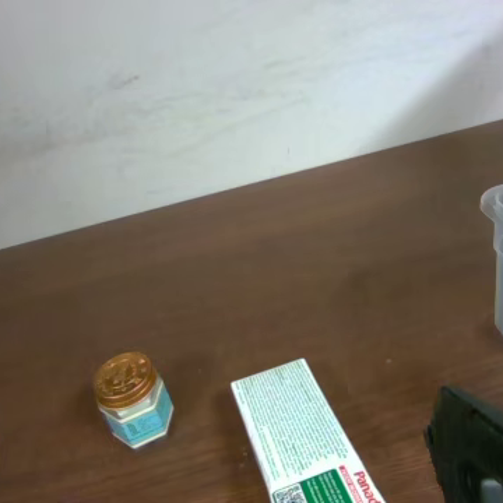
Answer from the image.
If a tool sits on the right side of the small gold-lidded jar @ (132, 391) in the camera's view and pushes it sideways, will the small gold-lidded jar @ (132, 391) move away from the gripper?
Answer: Yes.
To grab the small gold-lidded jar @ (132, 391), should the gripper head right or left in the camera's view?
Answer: Left.
